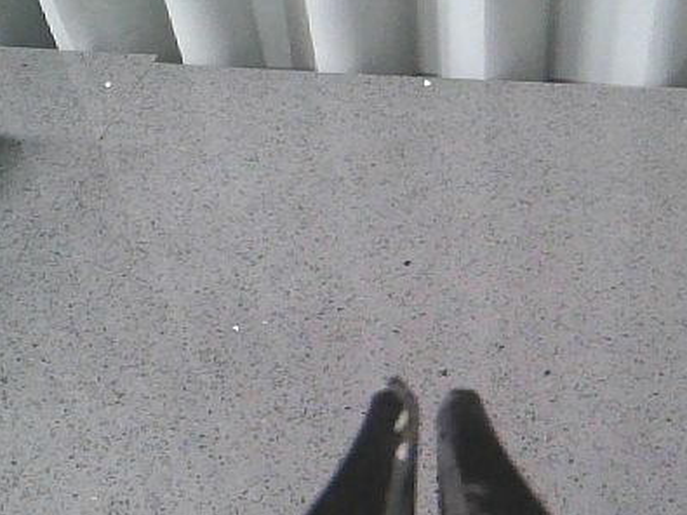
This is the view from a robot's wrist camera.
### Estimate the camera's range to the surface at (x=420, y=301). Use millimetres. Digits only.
533

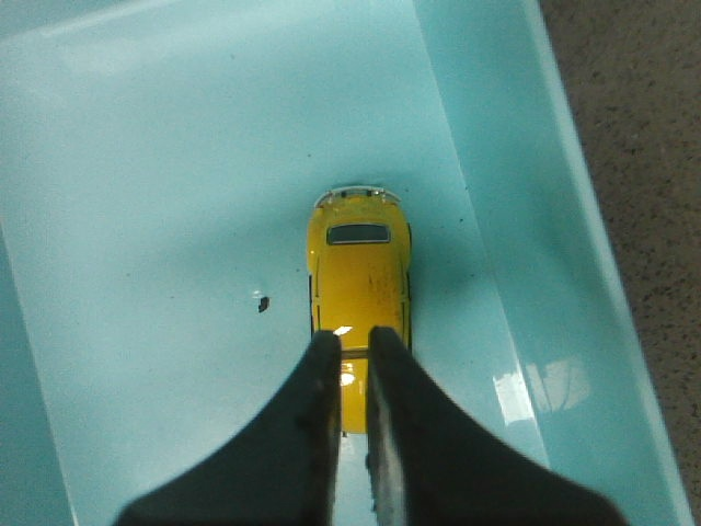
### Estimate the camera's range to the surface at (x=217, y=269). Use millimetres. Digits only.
257

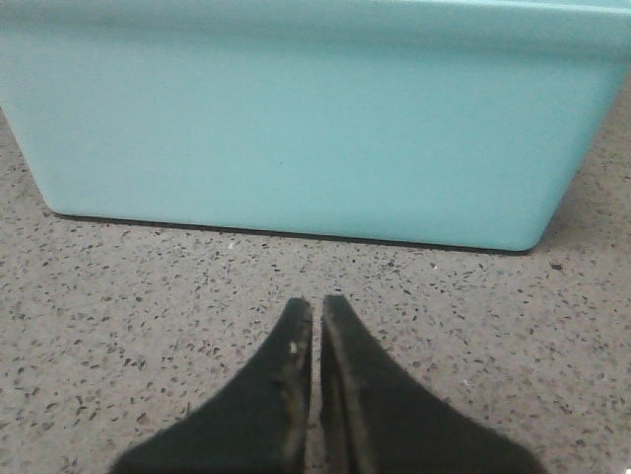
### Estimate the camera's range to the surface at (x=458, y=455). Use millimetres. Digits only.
52

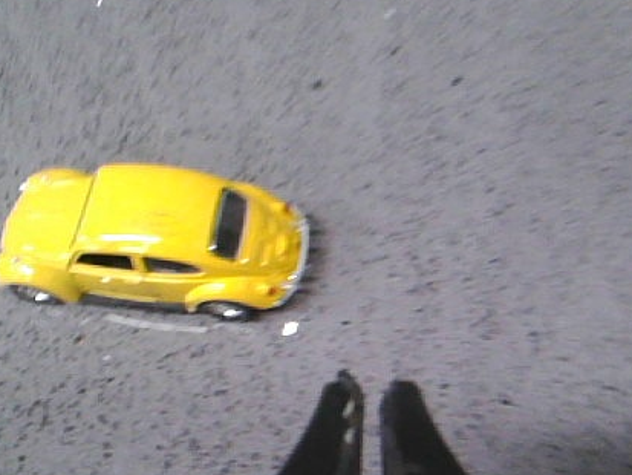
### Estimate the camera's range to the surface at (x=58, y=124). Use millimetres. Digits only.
320

